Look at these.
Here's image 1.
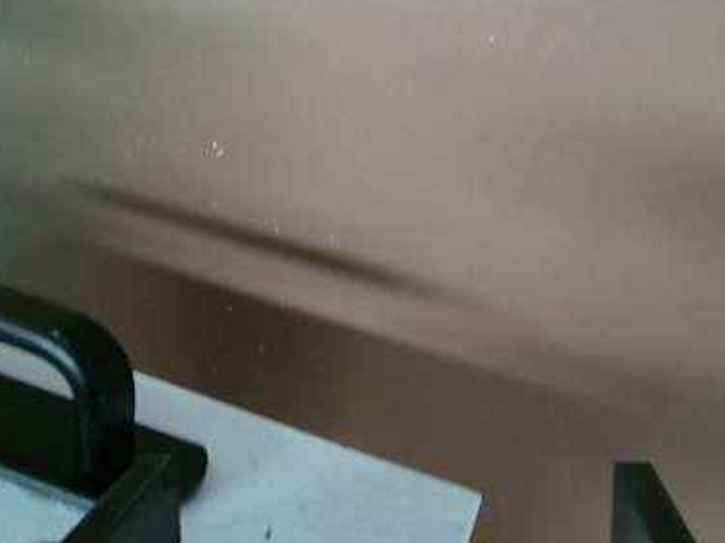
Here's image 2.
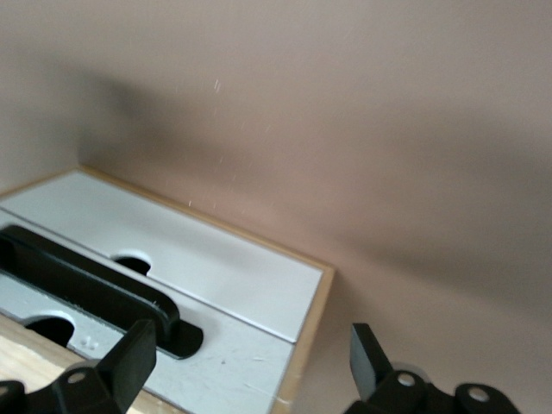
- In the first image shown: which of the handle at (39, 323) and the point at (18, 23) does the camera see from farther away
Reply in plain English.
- The point at (18, 23) is further away.
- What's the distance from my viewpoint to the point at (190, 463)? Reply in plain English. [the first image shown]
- It's 19.3cm away.
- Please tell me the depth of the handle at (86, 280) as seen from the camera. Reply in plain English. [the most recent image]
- About 24.6cm from the camera.
